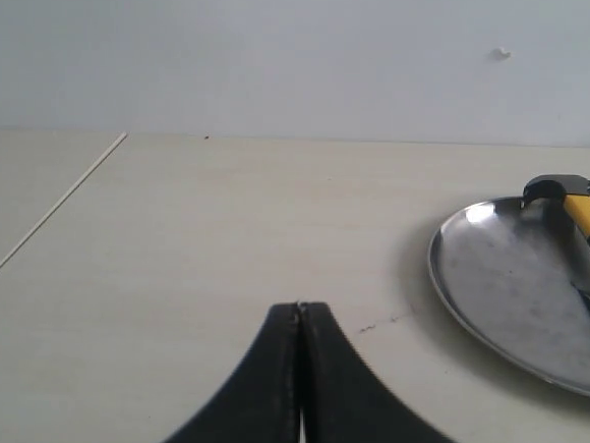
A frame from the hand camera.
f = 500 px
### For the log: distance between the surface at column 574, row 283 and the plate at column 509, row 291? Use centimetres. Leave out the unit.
6.2

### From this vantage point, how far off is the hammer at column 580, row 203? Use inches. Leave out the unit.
19.9

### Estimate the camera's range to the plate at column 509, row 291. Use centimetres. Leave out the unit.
44.6

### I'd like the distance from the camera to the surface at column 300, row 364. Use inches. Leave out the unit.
3.8

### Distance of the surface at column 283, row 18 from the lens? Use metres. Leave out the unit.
0.629

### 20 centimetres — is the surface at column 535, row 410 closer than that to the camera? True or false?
False.

